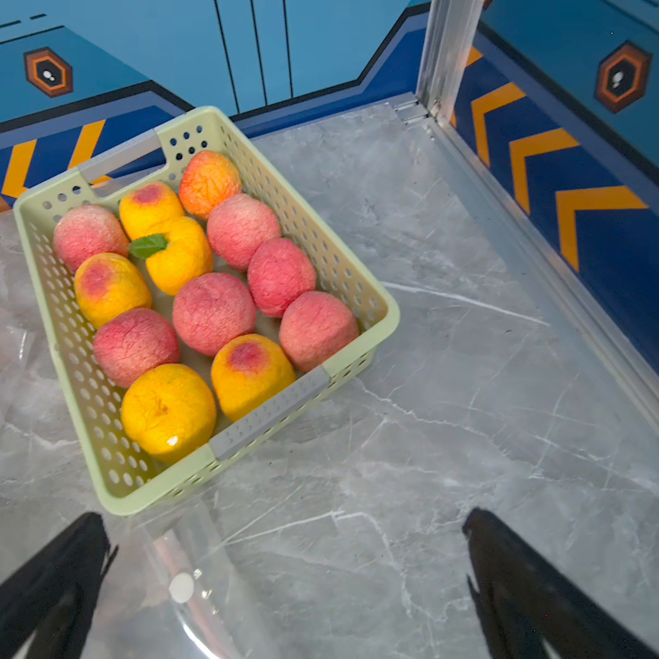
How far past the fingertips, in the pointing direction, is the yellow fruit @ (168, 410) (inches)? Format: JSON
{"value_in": 5.4}
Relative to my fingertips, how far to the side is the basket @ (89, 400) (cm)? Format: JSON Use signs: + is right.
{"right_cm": -13.3}
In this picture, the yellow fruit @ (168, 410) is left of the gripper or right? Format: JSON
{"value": "left"}
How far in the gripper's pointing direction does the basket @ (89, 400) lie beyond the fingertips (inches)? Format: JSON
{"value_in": 5.4}
